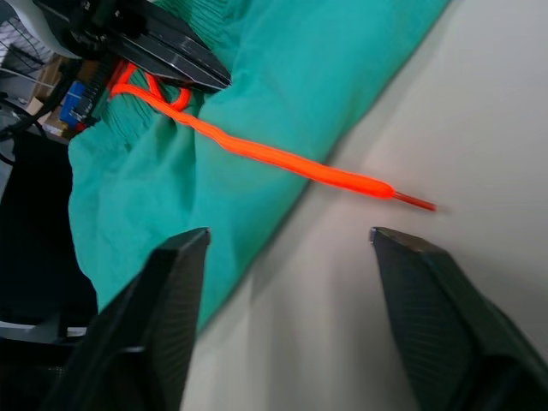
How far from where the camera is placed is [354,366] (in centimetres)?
10.3

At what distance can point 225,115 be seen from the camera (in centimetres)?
14.2

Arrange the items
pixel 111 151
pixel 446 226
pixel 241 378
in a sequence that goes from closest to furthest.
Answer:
pixel 446 226
pixel 241 378
pixel 111 151

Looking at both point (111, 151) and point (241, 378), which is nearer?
point (241, 378)

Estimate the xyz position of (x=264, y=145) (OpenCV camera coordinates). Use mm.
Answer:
(-4, -22, 126)

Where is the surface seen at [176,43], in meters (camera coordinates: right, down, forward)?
(-0.048, -0.080, 0.164)

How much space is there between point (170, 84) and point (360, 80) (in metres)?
0.10

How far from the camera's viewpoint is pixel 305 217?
5.50 inches

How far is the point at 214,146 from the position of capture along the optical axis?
13.8cm

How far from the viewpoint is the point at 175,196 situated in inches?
6.40

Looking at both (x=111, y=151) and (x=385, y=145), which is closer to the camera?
(x=385, y=145)

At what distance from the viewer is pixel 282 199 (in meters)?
0.14

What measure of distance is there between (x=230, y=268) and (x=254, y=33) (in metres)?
0.11

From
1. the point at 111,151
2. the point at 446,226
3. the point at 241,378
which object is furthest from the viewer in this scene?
the point at 111,151

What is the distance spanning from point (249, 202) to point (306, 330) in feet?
0.18

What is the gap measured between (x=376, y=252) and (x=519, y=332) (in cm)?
4.3

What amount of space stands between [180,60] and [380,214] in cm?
12.2

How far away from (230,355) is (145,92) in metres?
0.15

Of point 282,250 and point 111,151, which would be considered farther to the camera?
point 111,151

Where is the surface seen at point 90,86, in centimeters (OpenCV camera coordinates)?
(-11.4, -7.3, 20.5)

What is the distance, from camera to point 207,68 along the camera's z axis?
15.9 cm

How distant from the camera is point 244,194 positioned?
13.5 cm

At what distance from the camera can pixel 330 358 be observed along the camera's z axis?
0.370 feet
